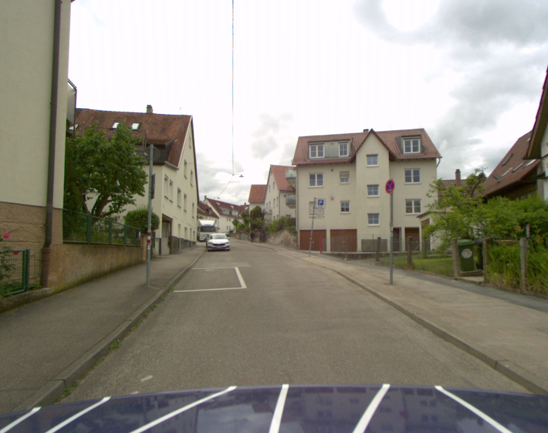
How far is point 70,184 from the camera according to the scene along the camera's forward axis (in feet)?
23.8

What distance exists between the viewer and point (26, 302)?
17.8 ft

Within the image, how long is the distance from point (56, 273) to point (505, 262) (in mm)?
10035

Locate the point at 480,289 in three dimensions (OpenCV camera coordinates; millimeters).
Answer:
(5417, 1923, 7456)

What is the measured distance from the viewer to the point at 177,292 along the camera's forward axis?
8263 millimetres

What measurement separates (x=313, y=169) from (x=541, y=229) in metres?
19.2

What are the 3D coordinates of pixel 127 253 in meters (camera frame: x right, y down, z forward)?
(-5.17, 1.34, 10.75)

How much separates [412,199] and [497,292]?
823 inches

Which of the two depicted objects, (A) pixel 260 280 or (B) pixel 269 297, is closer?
(B) pixel 269 297

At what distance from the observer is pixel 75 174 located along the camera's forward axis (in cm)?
734

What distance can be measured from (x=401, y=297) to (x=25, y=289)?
8181 millimetres

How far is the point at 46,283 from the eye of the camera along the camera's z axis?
614 cm

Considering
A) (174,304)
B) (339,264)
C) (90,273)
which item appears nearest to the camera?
(174,304)

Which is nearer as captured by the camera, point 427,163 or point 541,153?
point 541,153

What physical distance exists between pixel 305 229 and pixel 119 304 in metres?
22.6

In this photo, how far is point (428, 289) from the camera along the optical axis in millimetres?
8350

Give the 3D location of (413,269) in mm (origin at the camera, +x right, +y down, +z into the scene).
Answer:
(5071, 1926, 10465)

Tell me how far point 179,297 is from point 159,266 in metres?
6.58

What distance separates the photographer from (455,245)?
9.45 meters

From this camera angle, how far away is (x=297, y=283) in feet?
33.3

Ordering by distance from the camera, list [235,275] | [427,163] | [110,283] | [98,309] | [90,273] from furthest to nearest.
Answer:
[427,163] → [235,275] → [110,283] → [90,273] → [98,309]

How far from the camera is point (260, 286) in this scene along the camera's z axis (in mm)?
8987

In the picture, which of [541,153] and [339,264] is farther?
[339,264]
